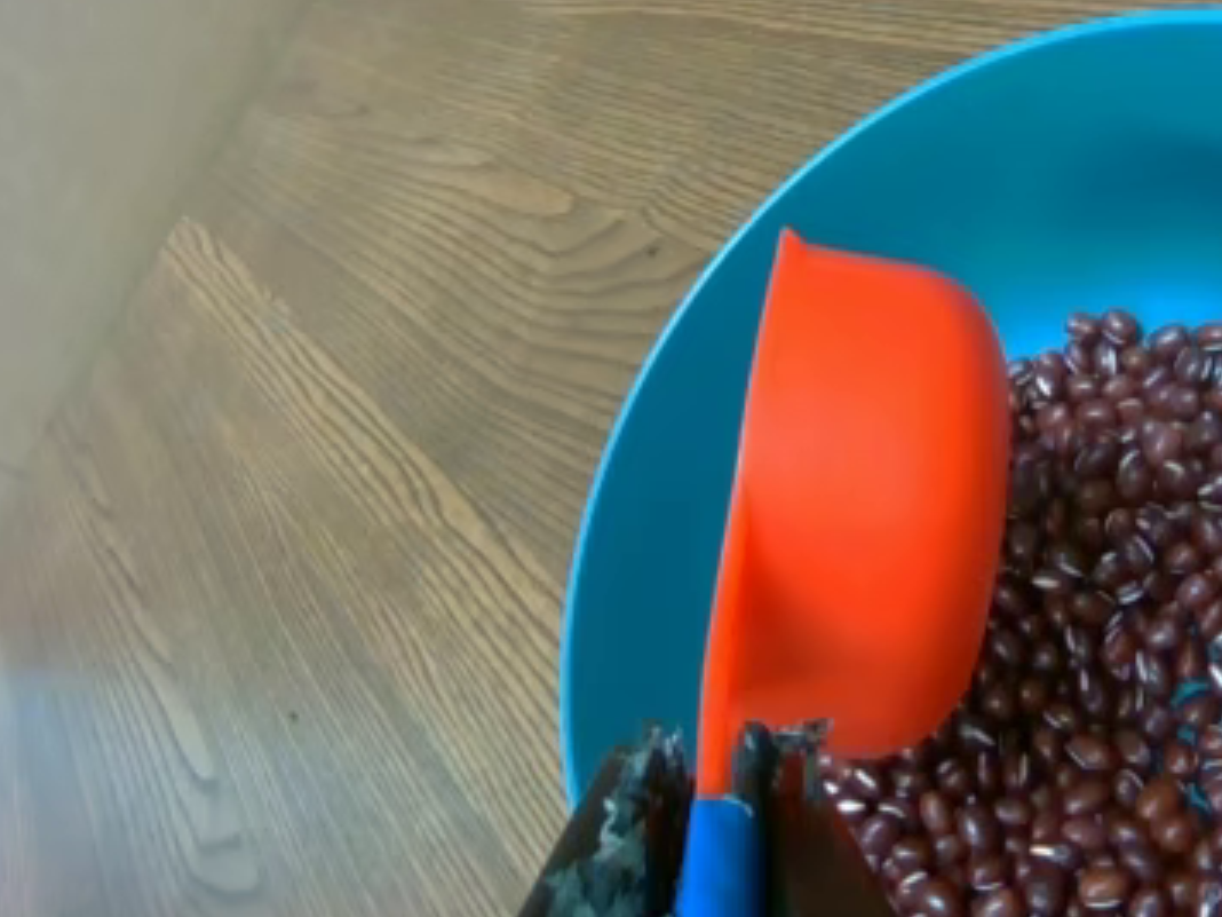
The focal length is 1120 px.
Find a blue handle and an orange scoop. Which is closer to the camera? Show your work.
Blue handle: at (725, 877), depth ≈ 7.3 cm
Orange scoop: at (863, 537), depth ≈ 11.3 cm
Depths: 7.3 < 11.3
Closer to the camera: blue handle
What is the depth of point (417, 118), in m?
0.602
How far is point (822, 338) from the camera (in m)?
0.120
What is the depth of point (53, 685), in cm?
62.1
